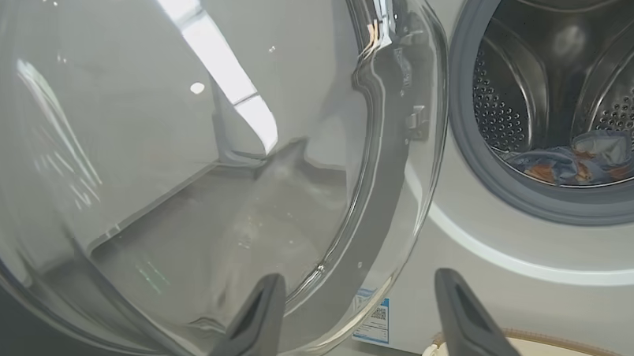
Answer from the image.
Q: Is the surface at 589,56 or is the surface at 587,234 the farther one from the camera?
A: surface at 589,56
Q: distance from camera to the surface at 591,266 in millimeters?
A: 451
Q: Please tell me the depth of the surface at 502,285 as seen from the camera. Measure in millimeters.
A: 502
Q: Say whether the surface at 392,345 is located less than 300 mm from the camera that shot this. Yes or no?
A: No.
Q: What's the difference between how far the surface at 569,103 is and how far the surface at 626,152 is from the camera in millimeters?
A: 159
Q: Please determine how far apart the surface at 392,345 and the surface at 502,285 are. Measure in millimeters.
A: 194
